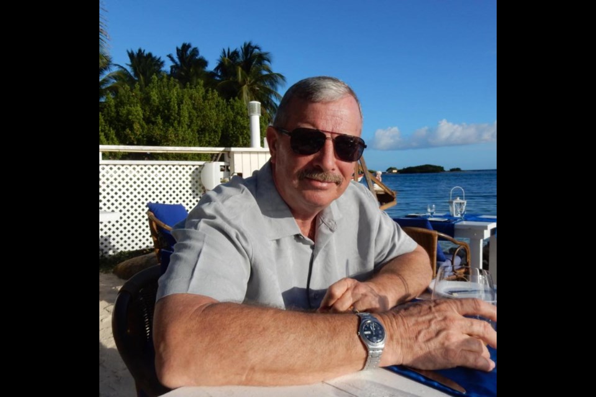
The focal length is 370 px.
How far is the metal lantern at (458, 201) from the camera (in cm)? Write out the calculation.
Edge pixels: (457, 185), (457, 218)
Real size ~ 39.3 cm
Apparent size = 218 - 185 = 33 px
Depth = focal length * real size / apparent size = 370 * 39.3 / 33 = 440.6 cm
